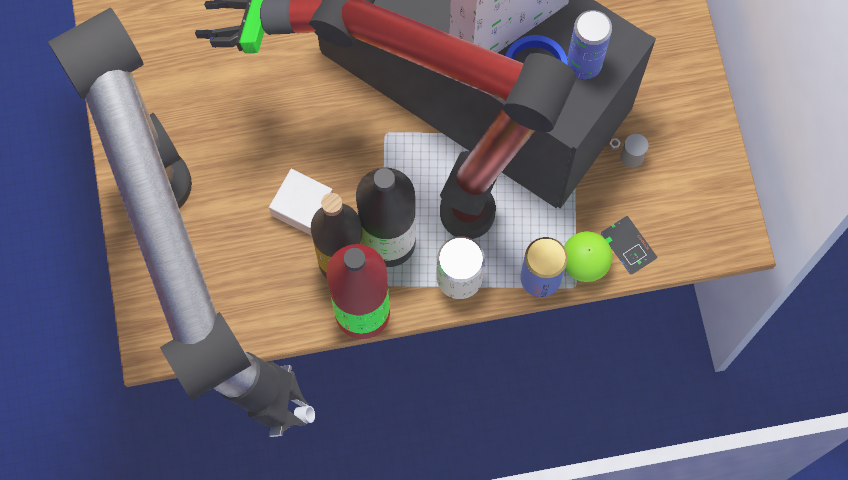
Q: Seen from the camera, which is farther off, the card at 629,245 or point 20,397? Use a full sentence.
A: Out of the card at 629,245 and point 20,397, the one further from the camera is point 20,397.
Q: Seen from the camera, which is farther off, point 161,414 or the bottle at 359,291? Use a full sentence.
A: Out of point 161,414 and the bottle at 359,291, the one further from the camera is point 161,414.
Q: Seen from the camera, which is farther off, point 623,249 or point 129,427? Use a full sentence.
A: Out of point 623,249 and point 129,427, the one further from the camera is point 129,427.
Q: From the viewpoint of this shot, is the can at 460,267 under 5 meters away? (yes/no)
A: yes
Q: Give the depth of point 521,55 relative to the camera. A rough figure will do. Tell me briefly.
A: The depth of point 521,55 is 2.4 meters.
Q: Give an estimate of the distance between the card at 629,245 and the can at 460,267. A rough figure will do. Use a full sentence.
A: The direct distance between the card at 629,245 and the can at 460,267 works out to 0.3 meters.
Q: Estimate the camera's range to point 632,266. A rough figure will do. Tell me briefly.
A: Point 632,266 sits 2.6 meters from the camera.
